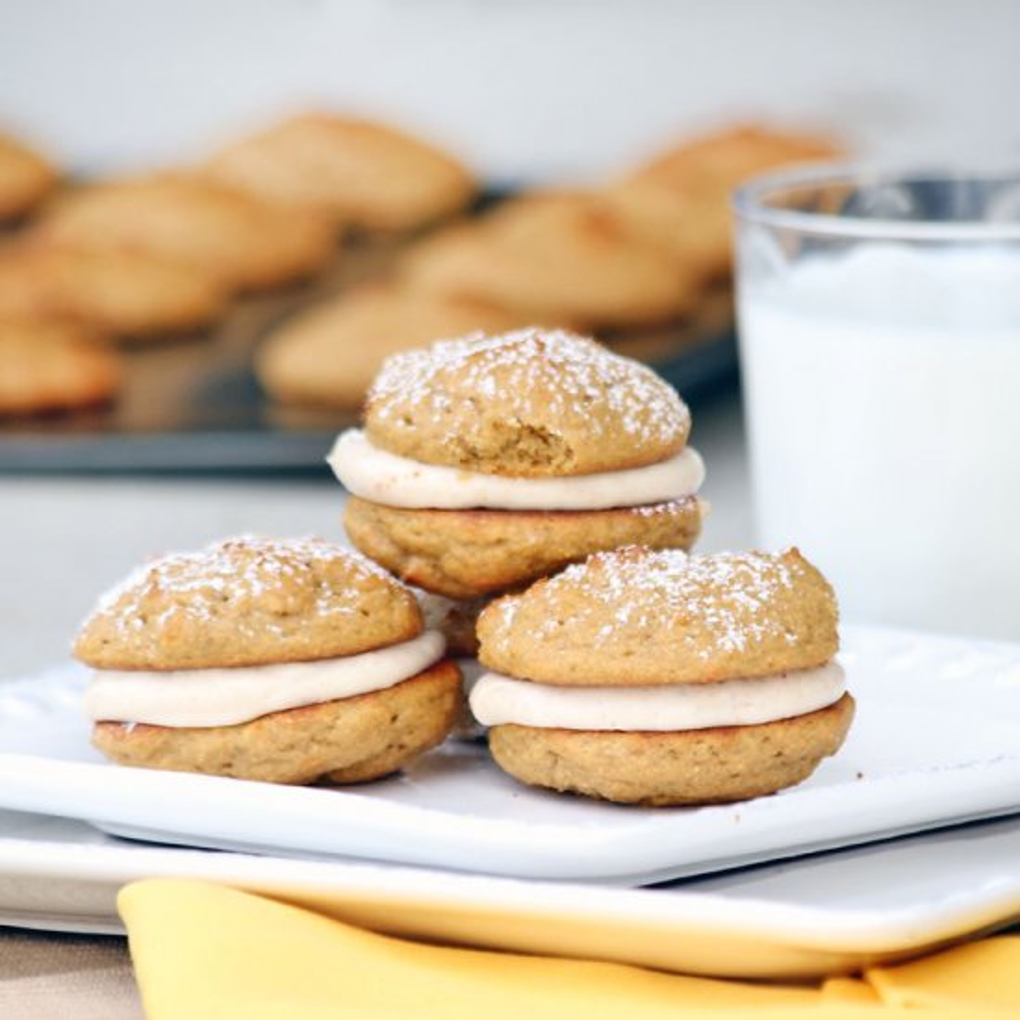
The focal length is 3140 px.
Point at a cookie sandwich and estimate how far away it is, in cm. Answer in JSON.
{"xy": [664, 677], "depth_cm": 56.1}
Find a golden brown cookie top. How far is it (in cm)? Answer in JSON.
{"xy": [664, 620], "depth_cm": 56.5}
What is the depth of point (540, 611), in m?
0.576
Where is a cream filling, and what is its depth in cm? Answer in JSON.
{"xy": [657, 703], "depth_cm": 56.5}
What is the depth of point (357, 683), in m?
0.586
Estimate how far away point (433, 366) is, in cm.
61.0
